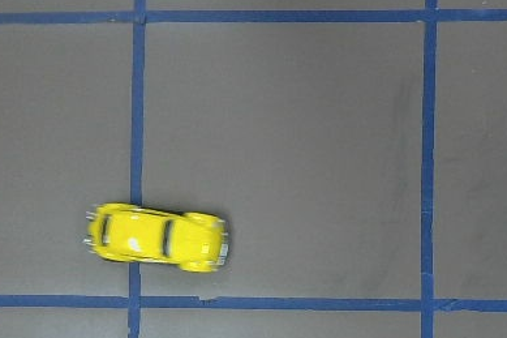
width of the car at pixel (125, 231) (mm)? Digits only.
41
